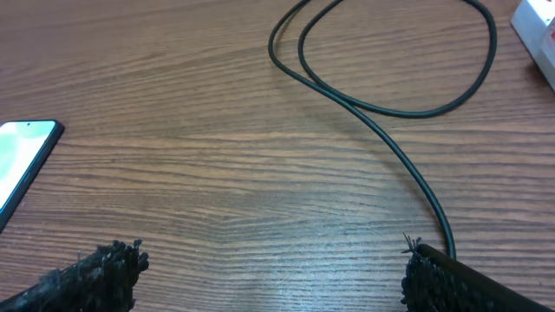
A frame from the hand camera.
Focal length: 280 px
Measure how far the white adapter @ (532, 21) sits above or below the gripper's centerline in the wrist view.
7.6 centimetres up
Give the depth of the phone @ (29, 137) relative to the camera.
27.6 centimetres
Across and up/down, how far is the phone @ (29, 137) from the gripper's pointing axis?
24.4 centimetres to the left, then 2.8 centimetres down
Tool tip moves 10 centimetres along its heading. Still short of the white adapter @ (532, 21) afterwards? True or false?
true
